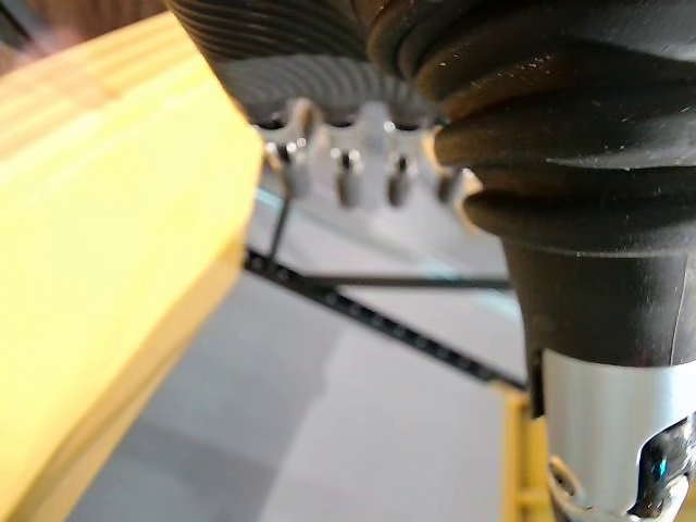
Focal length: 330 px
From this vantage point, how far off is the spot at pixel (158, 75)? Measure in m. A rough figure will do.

0.20 m

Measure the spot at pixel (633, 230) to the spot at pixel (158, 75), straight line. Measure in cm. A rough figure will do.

24 cm

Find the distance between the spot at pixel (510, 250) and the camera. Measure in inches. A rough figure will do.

3 in

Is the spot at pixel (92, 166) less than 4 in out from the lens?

no

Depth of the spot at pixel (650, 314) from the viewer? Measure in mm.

60 mm

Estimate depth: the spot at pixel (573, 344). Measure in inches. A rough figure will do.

3 in

